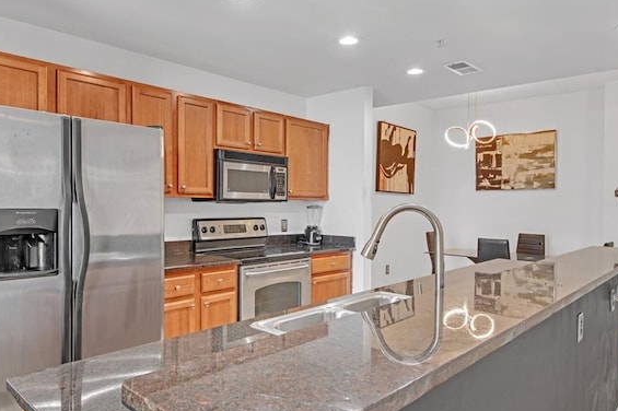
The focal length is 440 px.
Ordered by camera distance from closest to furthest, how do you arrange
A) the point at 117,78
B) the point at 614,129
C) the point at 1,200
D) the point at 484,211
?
the point at 1,200, the point at 117,78, the point at 614,129, the point at 484,211

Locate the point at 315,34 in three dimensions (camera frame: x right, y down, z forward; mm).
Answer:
(43, -1140, 2974)

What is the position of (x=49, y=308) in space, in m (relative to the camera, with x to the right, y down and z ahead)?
(-1.27, 0.51, 2.13)

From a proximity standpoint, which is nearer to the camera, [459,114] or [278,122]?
[278,122]

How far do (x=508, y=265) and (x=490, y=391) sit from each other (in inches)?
43.4

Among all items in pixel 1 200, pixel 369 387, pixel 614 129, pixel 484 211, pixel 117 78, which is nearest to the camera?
pixel 369 387

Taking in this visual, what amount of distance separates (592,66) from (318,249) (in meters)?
2.70

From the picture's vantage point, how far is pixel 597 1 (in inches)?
98.8

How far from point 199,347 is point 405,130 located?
5553mm

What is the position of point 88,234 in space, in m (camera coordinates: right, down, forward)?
(-1.14, 0.15, 2.26)

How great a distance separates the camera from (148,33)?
116 inches

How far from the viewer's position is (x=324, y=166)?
4.55m

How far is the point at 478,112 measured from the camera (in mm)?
6564

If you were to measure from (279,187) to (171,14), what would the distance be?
1.79 metres

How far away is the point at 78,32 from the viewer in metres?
2.94

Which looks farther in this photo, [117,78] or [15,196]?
[117,78]

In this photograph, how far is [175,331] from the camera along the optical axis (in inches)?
115

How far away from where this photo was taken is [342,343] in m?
0.87

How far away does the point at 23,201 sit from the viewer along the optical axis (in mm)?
2041

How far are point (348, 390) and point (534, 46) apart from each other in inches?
129

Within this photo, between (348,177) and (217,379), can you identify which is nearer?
(217,379)

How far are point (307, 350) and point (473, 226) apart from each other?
630cm

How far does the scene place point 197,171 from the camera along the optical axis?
345cm
